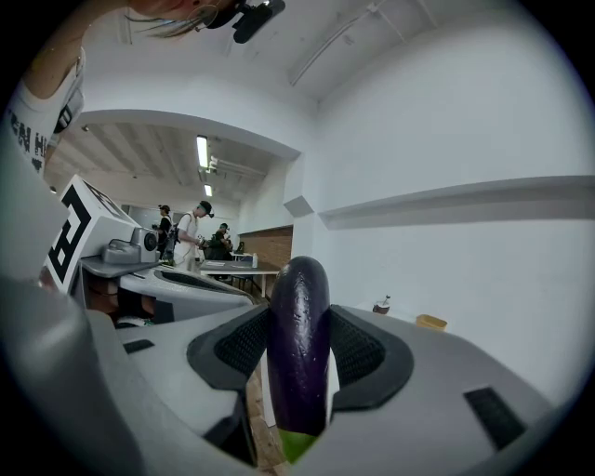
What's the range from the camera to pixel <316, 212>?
Approx. 1394 millimeters
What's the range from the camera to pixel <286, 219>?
Approx. 2104 millimeters
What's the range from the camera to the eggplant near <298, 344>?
Approx. 83 millimeters
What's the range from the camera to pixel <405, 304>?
Approx. 728 millimeters
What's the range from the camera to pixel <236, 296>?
Approx. 100 millimeters
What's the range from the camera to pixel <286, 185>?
Approx. 1644 millimeters
